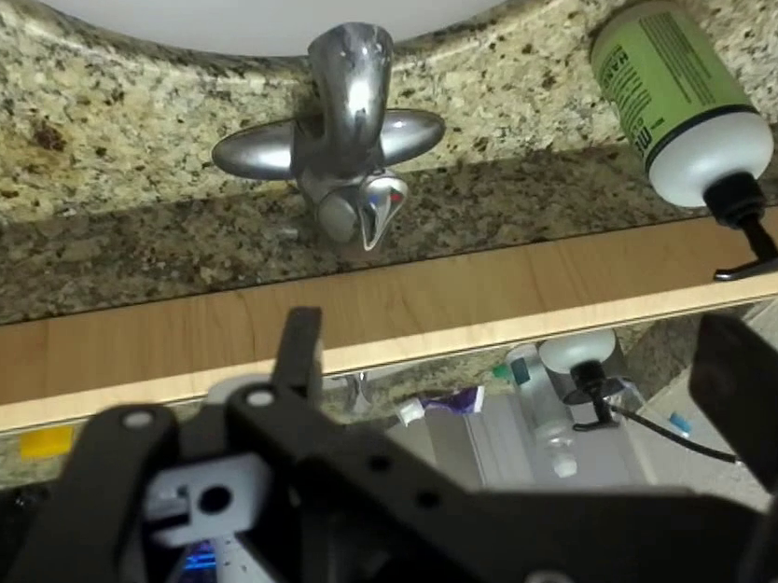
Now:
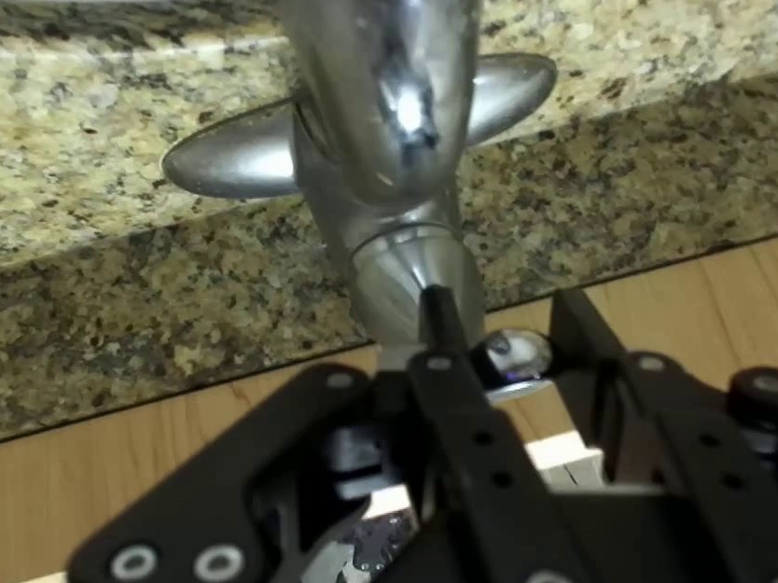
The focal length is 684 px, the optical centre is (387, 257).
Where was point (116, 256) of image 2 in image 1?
[166, 214]
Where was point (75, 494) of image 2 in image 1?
[128, 344]
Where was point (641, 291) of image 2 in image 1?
[489, 258]
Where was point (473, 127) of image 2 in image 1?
[395, 150]
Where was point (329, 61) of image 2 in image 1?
[326, 71]
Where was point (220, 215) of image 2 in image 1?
[236, 196]
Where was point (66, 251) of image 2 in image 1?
[134, 208]
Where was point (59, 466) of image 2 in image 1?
[119, 328]
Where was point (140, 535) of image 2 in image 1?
on the gripper
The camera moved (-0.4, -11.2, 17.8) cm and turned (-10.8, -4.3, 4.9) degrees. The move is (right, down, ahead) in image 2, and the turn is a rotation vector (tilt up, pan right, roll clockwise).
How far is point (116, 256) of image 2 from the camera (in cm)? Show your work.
Same point in image 1: (166, 214)
Lens distortion: small
Corrected for the turn = (166, 214) rotated by (10.8, 4.3, -4.9) degrees = (208, 101)
Disparity in y = 101 - 256 = -155 px
Pixels from centre = 101 - 257 = -156 px
Depth = (focal length × move down - pixels from centre × move ahead) / disparity = (684 × (-11.2) - (-156) × 17.8) / (-155) = (-7660.8 - (-2776.8)) / (-155) = -4884 / (-155) = 31.5 cm
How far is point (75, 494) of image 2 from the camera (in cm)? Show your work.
Same point in image 1: (128, 344)
Lens distortion: small
Corrected for the turn = (128, 344) rotated by (10.8, 4.3, -4.9) degrees = (190, 233)
Disparity in y = 233 - 494 = -261 px
Pixels from centre = 233 - 257 = -24 px
Depth = (focal length × move down - pixels from centre × move ahead) / disparity = (684 × (-11.2) - (-24) × 17.8) / (-261) = (-7660.8 - (-427.2)) / (-261) = -7233.6 / (-261) = 27.7 cm
